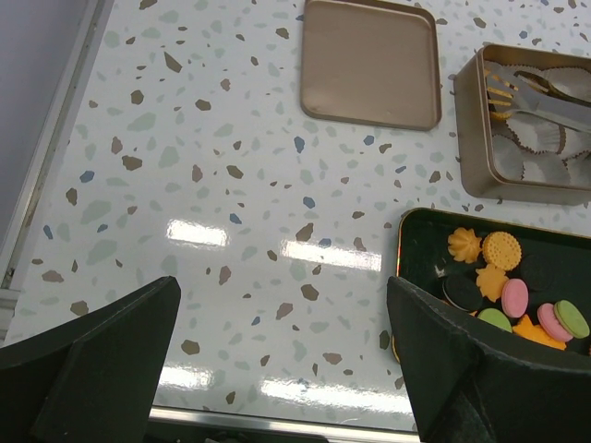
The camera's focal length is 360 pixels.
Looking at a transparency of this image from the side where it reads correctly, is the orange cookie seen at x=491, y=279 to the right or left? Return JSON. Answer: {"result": "right"}
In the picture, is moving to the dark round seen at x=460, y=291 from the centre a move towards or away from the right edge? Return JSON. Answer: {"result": "towards"}
